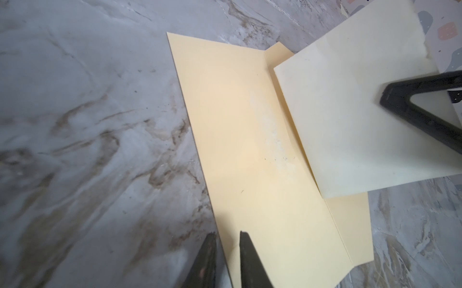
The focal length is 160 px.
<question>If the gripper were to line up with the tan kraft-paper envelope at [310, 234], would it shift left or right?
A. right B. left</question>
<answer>A. right</answer>
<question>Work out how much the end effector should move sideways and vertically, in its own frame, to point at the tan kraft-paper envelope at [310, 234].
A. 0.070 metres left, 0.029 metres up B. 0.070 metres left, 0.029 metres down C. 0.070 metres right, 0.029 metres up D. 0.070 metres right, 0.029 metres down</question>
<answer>D. 0.070 metres right, 0.029 metres down</answer>
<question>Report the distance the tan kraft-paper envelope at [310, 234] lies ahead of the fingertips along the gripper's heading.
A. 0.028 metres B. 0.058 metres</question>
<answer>A. 0.028 metres</answer>
